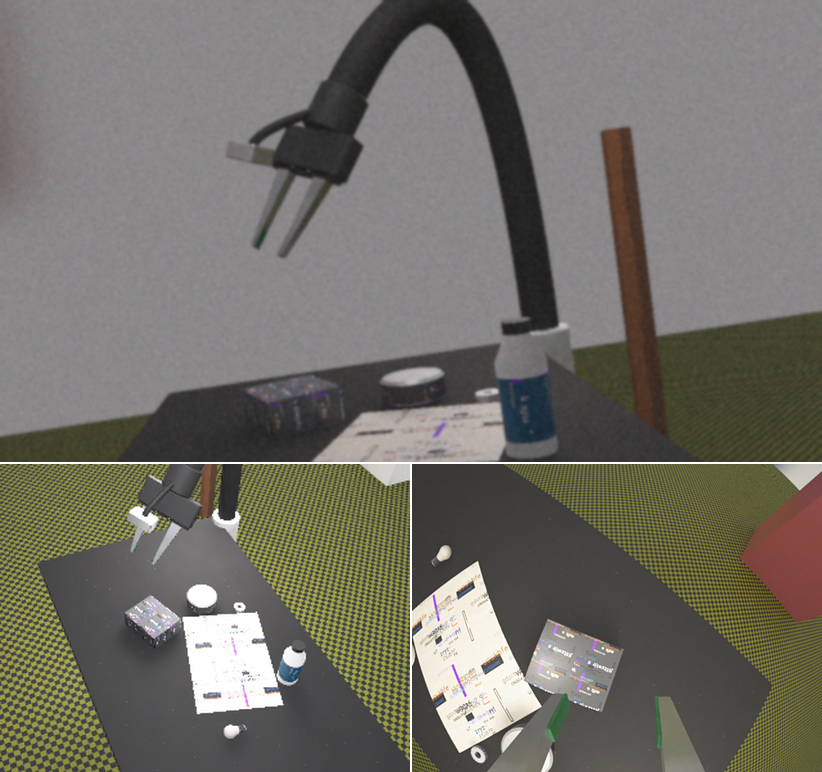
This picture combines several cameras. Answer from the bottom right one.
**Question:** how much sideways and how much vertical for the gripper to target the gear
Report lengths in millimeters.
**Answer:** 253 to the left; 203 down

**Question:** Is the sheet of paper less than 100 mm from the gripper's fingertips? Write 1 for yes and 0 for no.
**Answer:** 0

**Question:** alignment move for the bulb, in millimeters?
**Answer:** 379 to the left; 116 up

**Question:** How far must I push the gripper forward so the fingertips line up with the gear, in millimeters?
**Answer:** 53

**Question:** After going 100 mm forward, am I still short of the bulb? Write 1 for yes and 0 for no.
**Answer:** 1

